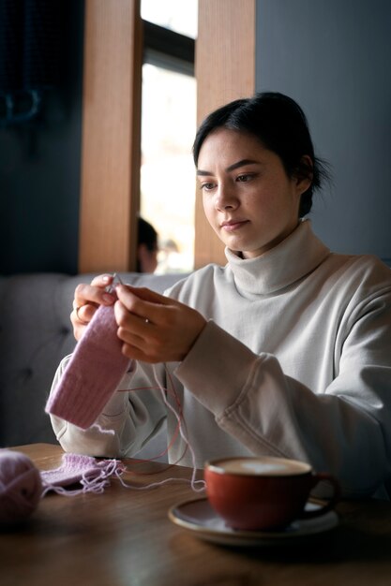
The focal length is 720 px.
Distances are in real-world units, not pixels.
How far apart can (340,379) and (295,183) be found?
0.45 meters

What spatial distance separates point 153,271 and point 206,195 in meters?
0.75

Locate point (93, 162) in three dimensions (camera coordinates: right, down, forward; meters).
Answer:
(-0.30, -0.38, 2.13)

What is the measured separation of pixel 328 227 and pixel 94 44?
99cm

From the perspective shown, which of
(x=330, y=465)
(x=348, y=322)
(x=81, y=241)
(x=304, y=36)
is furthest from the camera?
(x=81, y=241)

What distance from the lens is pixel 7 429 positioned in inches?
77.9

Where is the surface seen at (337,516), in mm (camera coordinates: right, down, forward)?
(137, 217, 702)

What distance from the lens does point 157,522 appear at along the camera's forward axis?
0.74 m

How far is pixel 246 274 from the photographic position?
129 centimetres

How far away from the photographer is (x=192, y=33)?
1877mm

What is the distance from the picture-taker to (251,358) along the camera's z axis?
2.83 feet

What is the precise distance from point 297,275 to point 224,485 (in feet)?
2.24

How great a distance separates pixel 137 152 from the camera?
204cm

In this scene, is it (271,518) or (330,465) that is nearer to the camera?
(271,518)

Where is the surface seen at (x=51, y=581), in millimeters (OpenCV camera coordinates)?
(-113, 227, 568)

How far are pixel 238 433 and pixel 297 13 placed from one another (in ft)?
3.75

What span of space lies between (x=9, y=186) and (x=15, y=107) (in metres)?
0.25

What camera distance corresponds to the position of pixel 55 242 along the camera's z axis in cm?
225

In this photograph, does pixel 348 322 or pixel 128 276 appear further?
pixel 128 276

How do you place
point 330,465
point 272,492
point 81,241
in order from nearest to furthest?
point 272,492, point 330,465, point 81,241

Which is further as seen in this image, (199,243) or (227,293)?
(199,243)

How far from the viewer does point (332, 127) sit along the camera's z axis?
1.59 meters

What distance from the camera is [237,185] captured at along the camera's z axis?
4.08 ft
